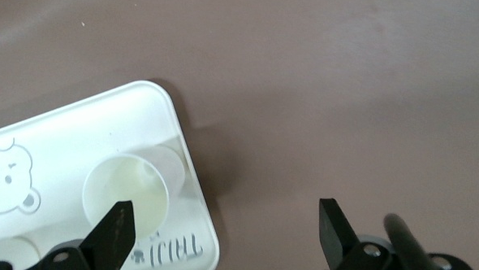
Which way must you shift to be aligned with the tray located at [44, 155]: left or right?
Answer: left
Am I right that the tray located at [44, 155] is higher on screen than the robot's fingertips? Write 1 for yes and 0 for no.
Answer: 1
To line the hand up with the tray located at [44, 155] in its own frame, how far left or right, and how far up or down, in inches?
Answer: 8.6 inches left, then 1.5 inches down
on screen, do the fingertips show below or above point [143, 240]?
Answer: above
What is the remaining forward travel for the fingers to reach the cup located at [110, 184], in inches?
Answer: approximately 6.1 inches
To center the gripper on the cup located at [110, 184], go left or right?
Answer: left
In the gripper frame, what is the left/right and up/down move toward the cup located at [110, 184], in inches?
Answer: 5.1 inches left, then 2.2 inches down
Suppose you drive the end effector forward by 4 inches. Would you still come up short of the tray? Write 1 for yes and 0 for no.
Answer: 1
